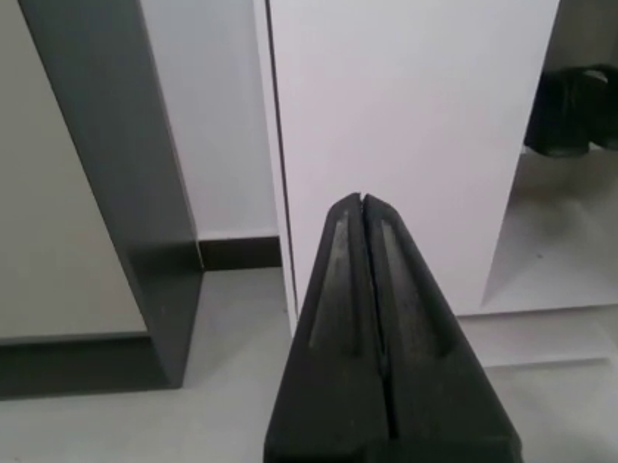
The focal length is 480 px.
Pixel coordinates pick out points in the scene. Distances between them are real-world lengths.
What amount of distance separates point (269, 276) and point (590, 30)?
56.8cm

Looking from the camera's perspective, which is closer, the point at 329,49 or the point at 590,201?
the point at 329,49

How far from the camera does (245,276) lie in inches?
31.63

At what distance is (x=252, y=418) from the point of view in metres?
0.600

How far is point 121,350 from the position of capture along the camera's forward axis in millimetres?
660

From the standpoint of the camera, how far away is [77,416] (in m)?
0.615

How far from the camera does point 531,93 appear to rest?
0.391 m

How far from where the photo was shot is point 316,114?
395mm

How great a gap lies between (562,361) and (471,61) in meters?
0.468

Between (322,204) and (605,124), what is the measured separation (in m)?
0.308

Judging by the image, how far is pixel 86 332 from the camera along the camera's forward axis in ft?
1.807

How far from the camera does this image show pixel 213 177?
710 mm

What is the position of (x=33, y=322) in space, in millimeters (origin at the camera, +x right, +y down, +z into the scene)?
(-303, 100, 537)

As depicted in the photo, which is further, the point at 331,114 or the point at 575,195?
the point at 575,195

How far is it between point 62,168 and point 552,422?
2.002 feet

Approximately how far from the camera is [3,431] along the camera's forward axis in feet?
1.986

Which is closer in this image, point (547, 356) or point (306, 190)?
point (306, 190)

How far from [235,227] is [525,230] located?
432 mm

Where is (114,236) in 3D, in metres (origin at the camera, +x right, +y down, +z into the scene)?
(-0.187, 0.005, 0.470)

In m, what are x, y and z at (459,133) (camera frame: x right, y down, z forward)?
(0.130, -0.084, 0.411)

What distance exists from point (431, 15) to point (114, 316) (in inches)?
17.24
